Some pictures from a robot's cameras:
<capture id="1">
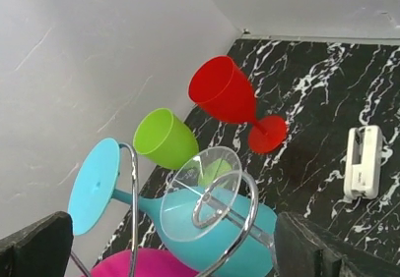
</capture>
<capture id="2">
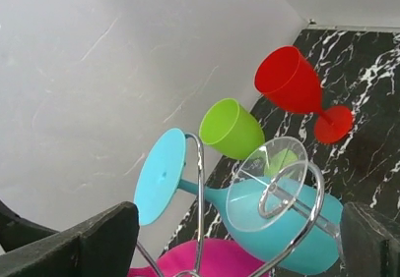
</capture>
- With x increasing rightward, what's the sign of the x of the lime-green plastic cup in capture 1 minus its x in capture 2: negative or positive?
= negative
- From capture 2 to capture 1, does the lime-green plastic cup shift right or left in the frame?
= left
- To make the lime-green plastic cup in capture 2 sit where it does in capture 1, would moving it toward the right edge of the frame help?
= no
